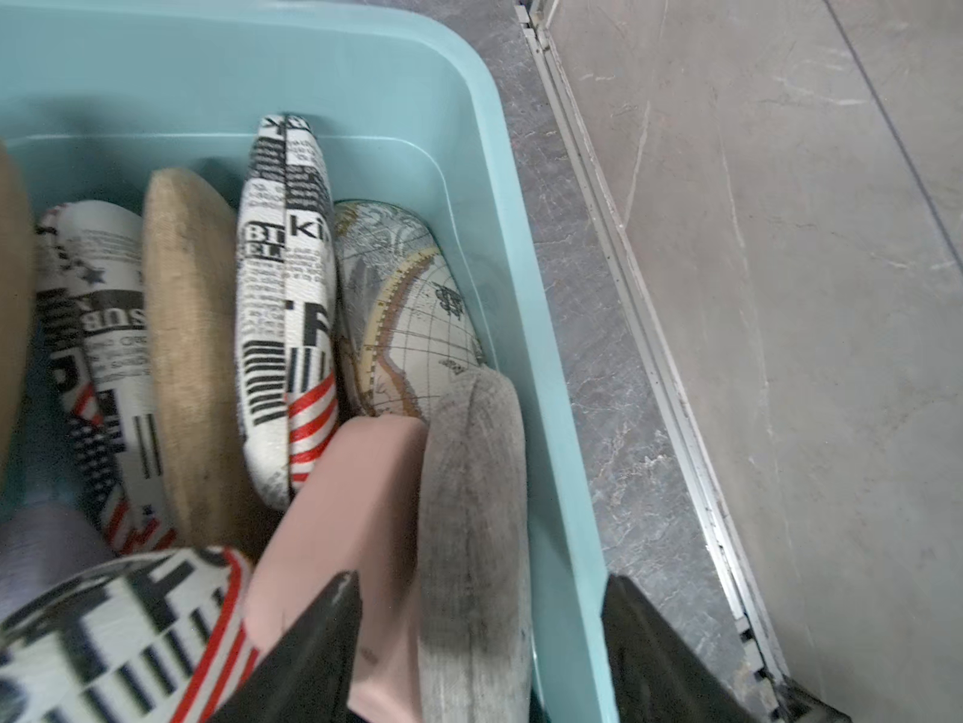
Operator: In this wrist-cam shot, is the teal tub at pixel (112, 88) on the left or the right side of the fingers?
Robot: left
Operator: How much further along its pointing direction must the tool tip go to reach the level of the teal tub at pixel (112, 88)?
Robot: ~12.5 centimeters
